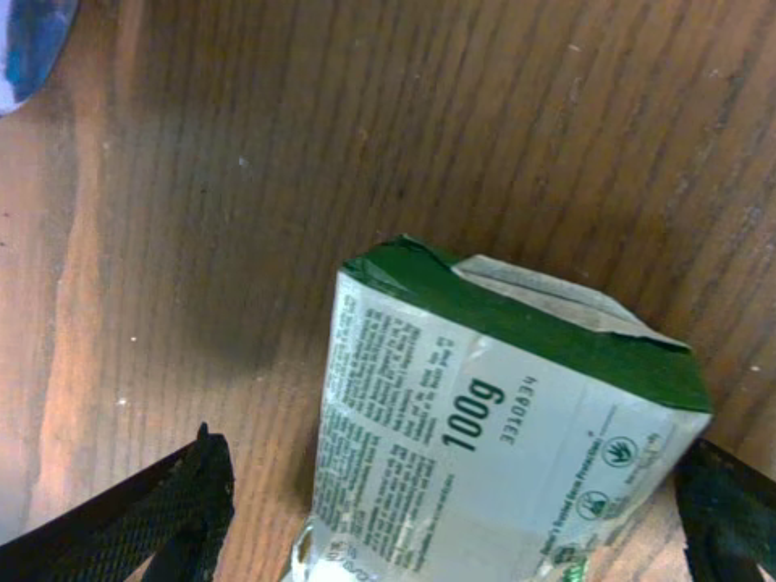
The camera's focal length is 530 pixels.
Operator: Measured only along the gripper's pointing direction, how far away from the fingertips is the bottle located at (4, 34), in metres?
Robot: The bottle located at (4, 34) is 0.044 meters ahead.
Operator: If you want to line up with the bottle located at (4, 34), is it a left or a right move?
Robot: Left.
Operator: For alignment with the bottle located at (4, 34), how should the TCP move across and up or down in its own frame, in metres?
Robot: The alignment correction needed for the bottle located at (4, 34) in the end effector's frame is 0.091 meters to the left and 0.074 meters up.
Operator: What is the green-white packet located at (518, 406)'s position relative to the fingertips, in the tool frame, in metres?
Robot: You'd move 0.009 meters to the right, 0.027 meters up and 0.013 meters back.
